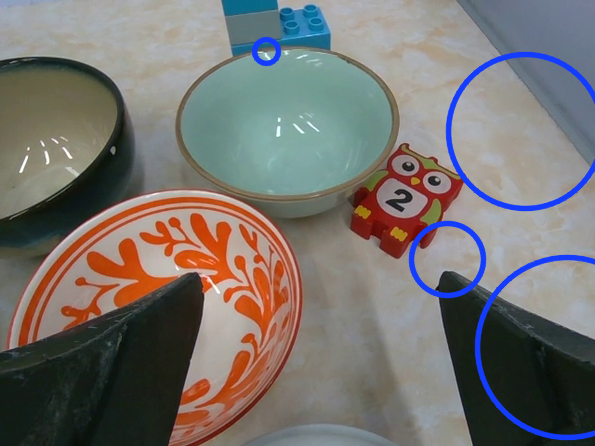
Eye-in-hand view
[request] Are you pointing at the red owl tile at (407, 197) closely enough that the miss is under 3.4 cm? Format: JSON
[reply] {"answer": false}
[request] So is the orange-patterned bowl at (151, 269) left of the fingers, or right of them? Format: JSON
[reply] {"answer": "left"}
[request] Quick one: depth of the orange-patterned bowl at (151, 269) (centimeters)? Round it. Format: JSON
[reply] {"answer_cm": 21}
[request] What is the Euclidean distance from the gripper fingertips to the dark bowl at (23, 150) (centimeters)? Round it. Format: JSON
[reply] {"answer_cm": 22}
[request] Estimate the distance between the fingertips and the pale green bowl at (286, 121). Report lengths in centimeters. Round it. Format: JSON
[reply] {"answer_cm": 14}
